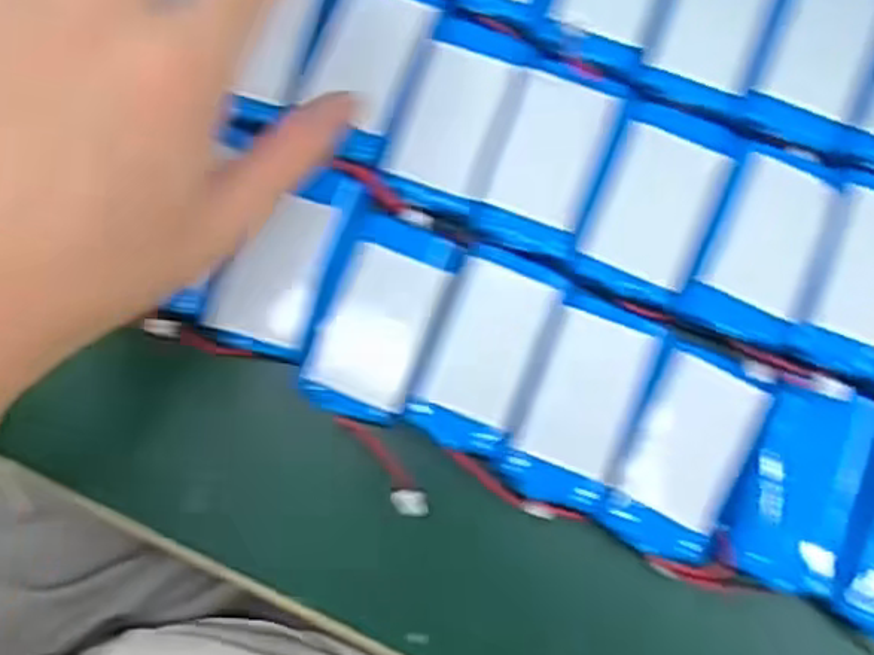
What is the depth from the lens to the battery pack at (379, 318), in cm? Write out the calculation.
Opposite edges: (412, 224), (337, 414)
Actual size parallel to the image plane ~ 6.9 cm
Apparent size = sqrt((412 - 337)**2 + (414 - 224)**2) = 204 px
Focal length ~ 930 px
Depth = focal length * actual size / apparent size = 930 * 6.9 / 204 = 31.5 cm
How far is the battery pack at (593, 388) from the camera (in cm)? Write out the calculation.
Opposite edges: (622, 309), (541, 500)
Actual size parallel to the image plane ~ 6.9 cm
Apparent size = sqrt((622 - 541)**2 + (500 - 309)**2) = 207 px
Depth = focal length * actual size / apparent size = 930 * 6.9 / 207 = 31.0 cm
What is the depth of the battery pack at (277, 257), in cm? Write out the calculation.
Opposite edges: (323, 169), (254, 352)
Actual size parallel to the image plane ~ 6.7 cm
Apparent size = sqrt((323 - 254)**2 + (352 - 169)**2) = 196 px
Depth = focal length * actual size / apparent size = 930 * 6.7 / 196 = 31.8 cm
